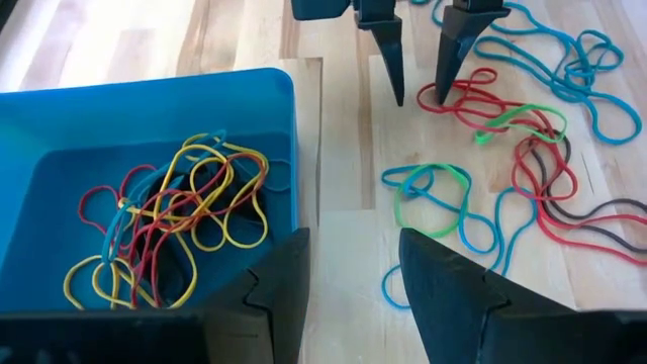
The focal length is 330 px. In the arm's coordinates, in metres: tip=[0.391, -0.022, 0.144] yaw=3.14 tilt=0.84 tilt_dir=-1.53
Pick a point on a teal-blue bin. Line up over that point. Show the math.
Teal-blue bin: at (82, 132)
Going straight down, the gripper lands at: (351, 303)
Error right in the picture ≈ -0.217 m
Error up in the picture ≈ 0.131 m
Picture right, in the arm's axes = (cos(yaw), sin(yaw)) = (cos(3.14), sin(3.14)) = (-1.000, 0.002)
Picture up, in the arm's axes = (-sin(yaw), cos(yaw)) = (-0.002, -1.000)
Move = error right × picture right + error up × picture up = -0.217 × (-1.000, 0.002) + 0.131 × (-0.002, -1.000) = (0.217, -0.131) m
New position = tip + move = (0.391, -0.022) + (0.217, -0.131) = (0.608, -0.153) m
Length of the move = √(0.217² + (-0.131)²) = 0.253 m
Lined up before moving (within 0.02 m)? 0.253 ≥ 0.02, so no
